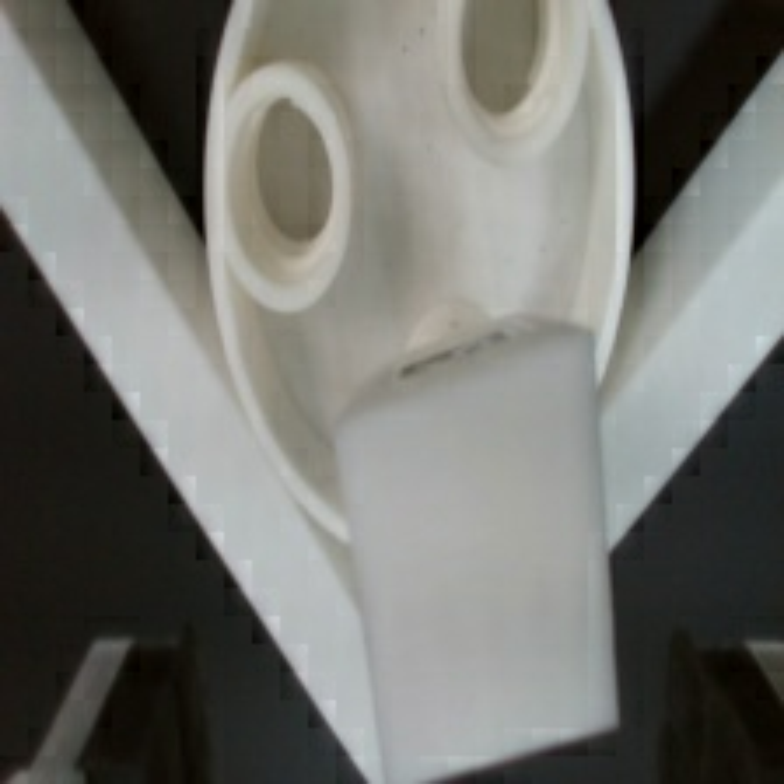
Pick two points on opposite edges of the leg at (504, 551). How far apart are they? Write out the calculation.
Actual size: about 3.6 cm
Edges: (359, 573), (605, 537)
Size in pixels = sqrt((605 - 359)^2 + (573 - 537)^2) = 249 px
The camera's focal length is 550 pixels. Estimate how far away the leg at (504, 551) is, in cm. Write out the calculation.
Depth = focal length * actual size / size in pixels = 550 * 3.6 / 249 = 8.0 cm
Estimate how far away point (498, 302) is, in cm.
15.9
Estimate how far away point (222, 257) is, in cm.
13.3
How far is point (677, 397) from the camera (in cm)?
14.3
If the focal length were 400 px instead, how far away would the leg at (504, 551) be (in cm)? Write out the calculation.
Depth = focal length * actual size / size in pixels = 400 * 3.6 / 249 = 5.8 cm
